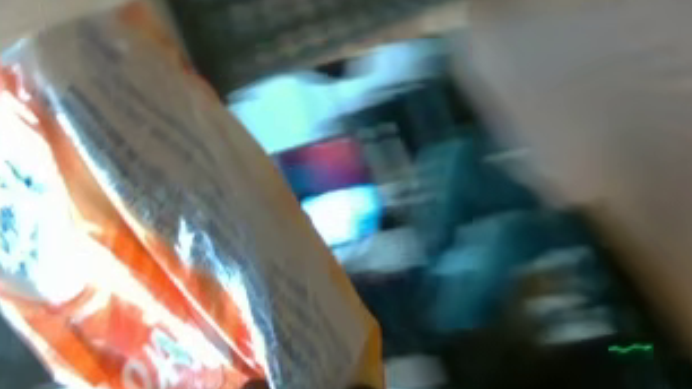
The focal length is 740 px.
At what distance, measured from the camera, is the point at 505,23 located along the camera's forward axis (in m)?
0.638

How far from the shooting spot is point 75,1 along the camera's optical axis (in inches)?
33.53

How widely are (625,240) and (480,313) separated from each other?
0.113m

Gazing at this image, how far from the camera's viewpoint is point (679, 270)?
0.441 meters

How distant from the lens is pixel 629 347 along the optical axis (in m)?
0.493

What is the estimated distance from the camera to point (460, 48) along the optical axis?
33.19 inches

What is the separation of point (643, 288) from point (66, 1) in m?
0.698

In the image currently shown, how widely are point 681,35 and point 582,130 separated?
0.586 feet

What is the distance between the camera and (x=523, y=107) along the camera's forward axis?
66.3 cm

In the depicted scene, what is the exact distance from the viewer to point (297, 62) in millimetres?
564

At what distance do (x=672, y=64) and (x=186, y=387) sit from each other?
33.1 centimetres

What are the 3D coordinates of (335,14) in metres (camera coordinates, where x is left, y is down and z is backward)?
(0.008, -0.137, -0.553)

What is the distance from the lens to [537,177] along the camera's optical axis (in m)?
0.693

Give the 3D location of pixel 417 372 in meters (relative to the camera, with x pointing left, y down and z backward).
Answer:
(-0.045, 0.113, -0.481)

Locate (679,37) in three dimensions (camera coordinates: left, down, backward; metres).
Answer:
(-0.161, -0.076, -0.356)

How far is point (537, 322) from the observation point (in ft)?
1.694

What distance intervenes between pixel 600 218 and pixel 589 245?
3.2cm
